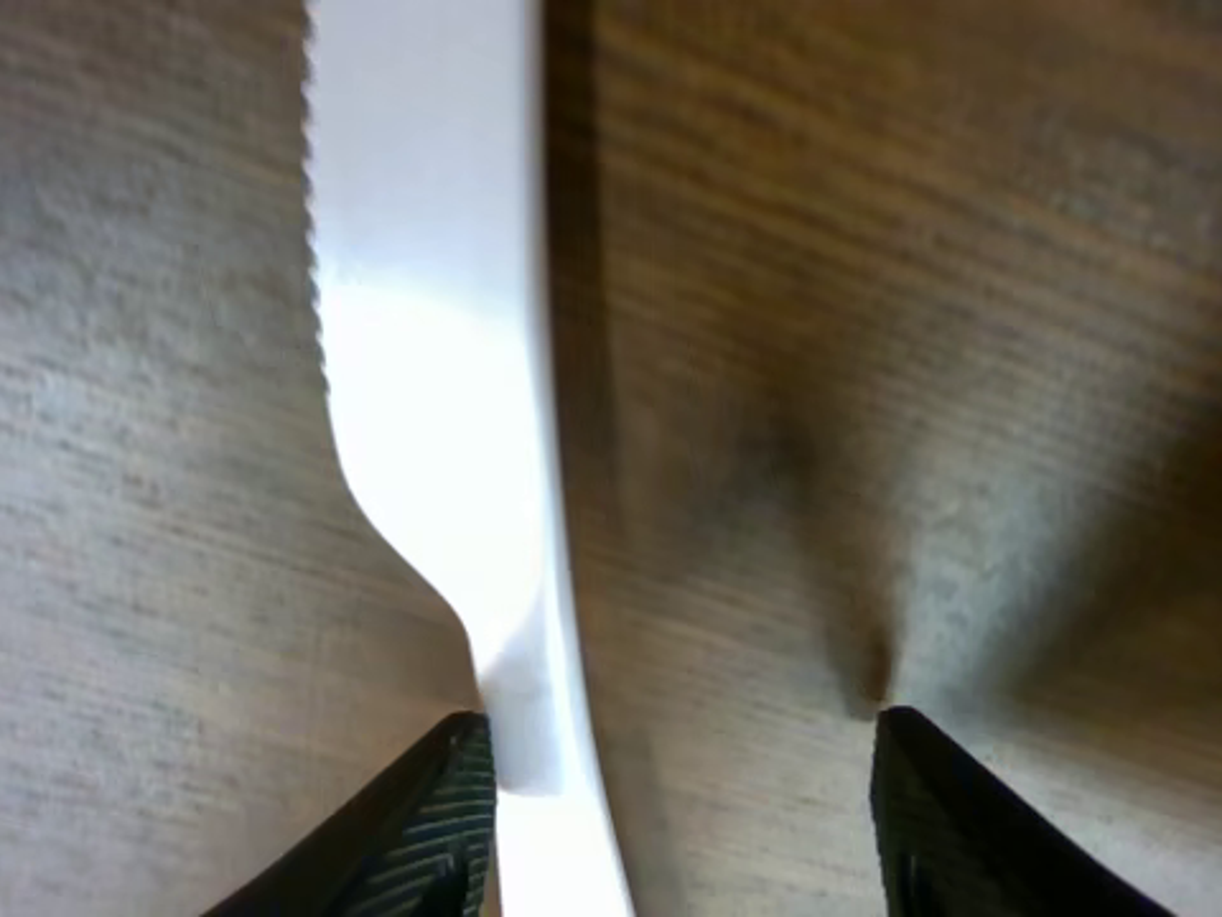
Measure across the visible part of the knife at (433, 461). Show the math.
Actual size ≈ 2.3 cm
Edge pixels: (341, 471), (556, 450)
Size in the image = √((556 − 341)² + (471 − 450)²) = 216 px
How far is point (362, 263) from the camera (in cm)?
7.3
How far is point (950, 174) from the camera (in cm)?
6.8
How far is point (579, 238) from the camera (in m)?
0.072
